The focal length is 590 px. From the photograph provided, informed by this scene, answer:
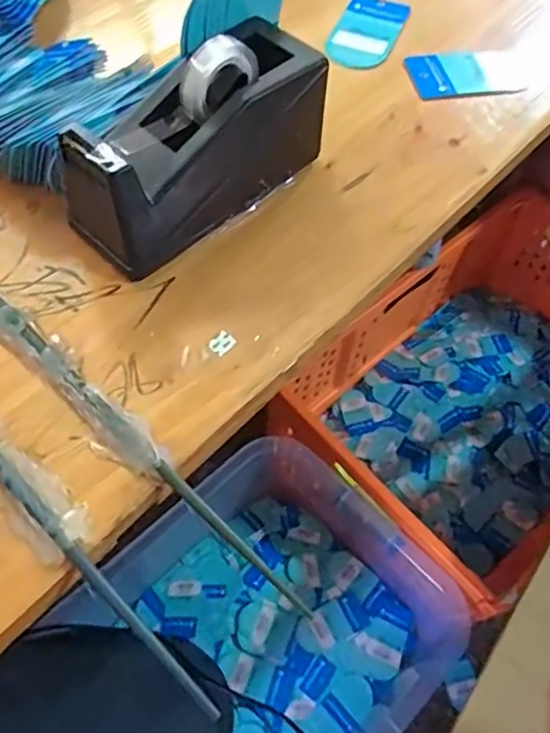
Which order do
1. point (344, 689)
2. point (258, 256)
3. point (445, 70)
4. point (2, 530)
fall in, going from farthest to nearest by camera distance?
point (344, 689), point (445, 70), point (258, 256), point (2, 530)

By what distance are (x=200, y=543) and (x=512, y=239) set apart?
79.2 cm

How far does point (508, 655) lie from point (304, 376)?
1.416 feet

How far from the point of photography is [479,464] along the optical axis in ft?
3.175

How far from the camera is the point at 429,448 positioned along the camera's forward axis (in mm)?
974

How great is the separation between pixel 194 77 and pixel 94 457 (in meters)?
0.191

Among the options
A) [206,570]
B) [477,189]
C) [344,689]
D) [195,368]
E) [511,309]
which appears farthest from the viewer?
[511,309]

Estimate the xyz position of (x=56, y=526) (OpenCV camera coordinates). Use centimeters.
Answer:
(-9.0, 6.6, 24.1)

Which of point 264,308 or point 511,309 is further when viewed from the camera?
point 511,309

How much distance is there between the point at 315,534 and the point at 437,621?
189mm

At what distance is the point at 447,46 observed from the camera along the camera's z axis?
1.459ft

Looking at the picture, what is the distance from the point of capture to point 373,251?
335mm

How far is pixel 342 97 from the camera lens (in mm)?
400

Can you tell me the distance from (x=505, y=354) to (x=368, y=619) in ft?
1.747

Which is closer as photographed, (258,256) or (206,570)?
(258,256)

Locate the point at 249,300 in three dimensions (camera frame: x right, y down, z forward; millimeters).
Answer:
(-14, -35, 315)

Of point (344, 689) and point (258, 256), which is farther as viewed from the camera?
point (344, 689)

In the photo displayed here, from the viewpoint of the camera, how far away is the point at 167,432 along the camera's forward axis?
273 mm

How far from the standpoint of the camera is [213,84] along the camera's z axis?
0.986ft

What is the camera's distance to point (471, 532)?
95.3 cm

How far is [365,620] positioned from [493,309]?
63.5cm

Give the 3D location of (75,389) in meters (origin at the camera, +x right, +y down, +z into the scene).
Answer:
(-0.093, 0.011, 0.274)

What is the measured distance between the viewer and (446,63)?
43.1cm
